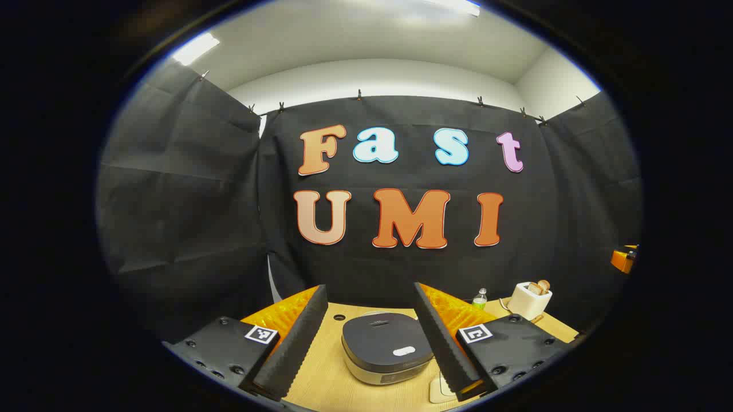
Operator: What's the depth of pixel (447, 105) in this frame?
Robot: Estimated at 83.7 centimeters.
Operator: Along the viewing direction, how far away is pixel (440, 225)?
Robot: It's about 80.3 centimeters away.
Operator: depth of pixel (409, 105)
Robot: Roughly 86.6 centimeters from the viewpoint.
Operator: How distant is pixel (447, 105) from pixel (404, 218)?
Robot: That's roughly 79.3 centimeters.
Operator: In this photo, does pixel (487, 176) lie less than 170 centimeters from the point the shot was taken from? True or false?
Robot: true
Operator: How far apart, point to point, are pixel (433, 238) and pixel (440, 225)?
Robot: 7.6 centimeters or so.
